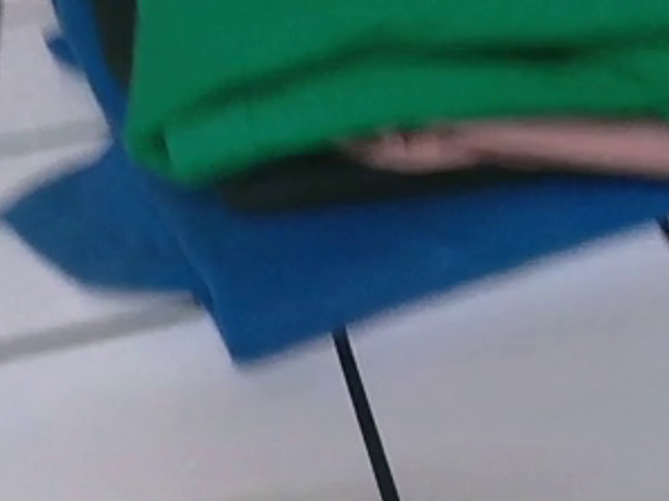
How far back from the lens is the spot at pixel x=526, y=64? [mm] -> 211 millimeters.
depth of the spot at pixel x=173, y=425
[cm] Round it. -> 22 centimeters.
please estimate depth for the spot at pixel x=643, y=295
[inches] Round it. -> 9 inches.
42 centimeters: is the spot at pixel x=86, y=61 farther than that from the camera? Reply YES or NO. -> NO.
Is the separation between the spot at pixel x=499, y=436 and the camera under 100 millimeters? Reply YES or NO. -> NO.
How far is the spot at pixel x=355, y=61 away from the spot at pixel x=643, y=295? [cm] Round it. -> 10 centimeters.
